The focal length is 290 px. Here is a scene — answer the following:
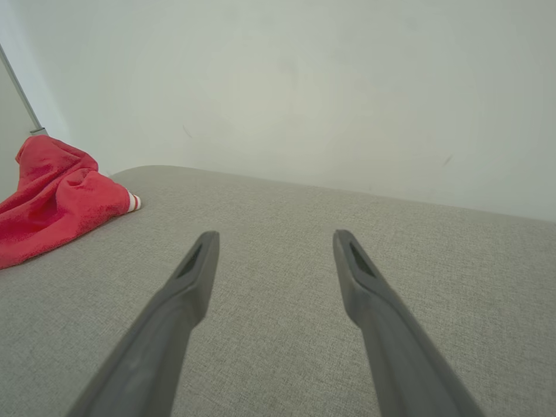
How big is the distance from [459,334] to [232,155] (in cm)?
56.0

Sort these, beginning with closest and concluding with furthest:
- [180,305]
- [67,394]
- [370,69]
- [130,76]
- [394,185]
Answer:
[180,305]
[67,394]
[370,69]
[394,185]
[130,76]

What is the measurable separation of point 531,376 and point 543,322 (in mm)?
48

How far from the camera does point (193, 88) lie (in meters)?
0.623

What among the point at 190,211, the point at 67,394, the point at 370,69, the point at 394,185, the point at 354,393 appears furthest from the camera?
the point at 394,185

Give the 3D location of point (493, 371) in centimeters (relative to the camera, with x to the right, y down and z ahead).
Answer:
(13.0, 9.8, 16.6)

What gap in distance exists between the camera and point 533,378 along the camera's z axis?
159mm

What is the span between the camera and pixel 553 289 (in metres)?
0.211

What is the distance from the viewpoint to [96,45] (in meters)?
0.702

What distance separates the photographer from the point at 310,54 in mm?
466

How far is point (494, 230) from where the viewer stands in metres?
0.287

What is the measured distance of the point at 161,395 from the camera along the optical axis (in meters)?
0.062

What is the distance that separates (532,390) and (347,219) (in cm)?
20.3

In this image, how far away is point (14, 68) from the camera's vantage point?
2.746ft

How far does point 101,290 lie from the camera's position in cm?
26.6

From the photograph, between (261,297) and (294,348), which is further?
(261,297)

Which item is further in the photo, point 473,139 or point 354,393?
point 473,139

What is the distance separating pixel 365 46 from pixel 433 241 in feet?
1.018

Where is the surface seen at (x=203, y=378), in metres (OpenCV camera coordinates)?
(-0.049, 0.111, 0.188)

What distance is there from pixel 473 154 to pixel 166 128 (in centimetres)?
65.8

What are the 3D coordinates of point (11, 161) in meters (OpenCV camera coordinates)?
(-0.808, -0.141, 0.860)

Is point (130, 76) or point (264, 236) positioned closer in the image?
point (264, 236)

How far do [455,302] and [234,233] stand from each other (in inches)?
8.37
